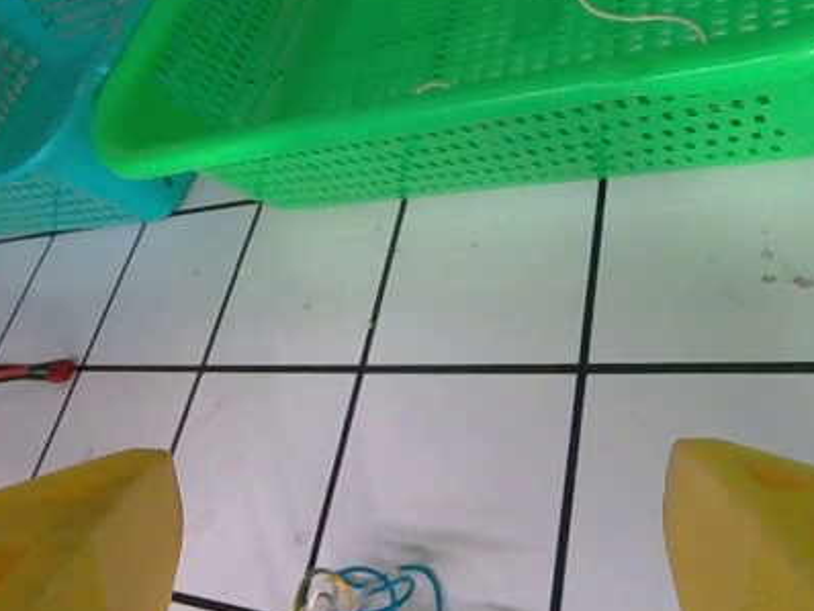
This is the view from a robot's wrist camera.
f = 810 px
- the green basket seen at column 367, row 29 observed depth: 48.2 cm
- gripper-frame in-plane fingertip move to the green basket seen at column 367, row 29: left: 2.3 cm / down: 5.7 cm
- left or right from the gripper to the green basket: left
